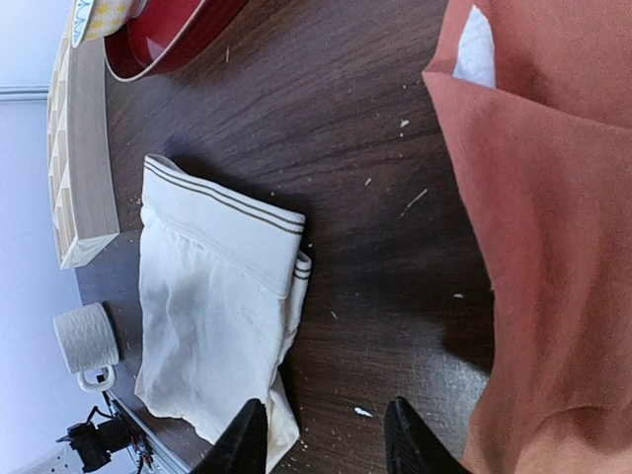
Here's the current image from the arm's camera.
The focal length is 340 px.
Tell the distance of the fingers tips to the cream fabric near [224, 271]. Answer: 9.8 centimetres
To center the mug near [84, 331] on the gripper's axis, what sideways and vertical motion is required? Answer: left by 33.4 centimetres, then down by 18.7 centimetres
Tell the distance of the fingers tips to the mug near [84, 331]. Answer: 44.7 centimetres
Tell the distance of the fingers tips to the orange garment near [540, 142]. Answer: 9.5 centimetres
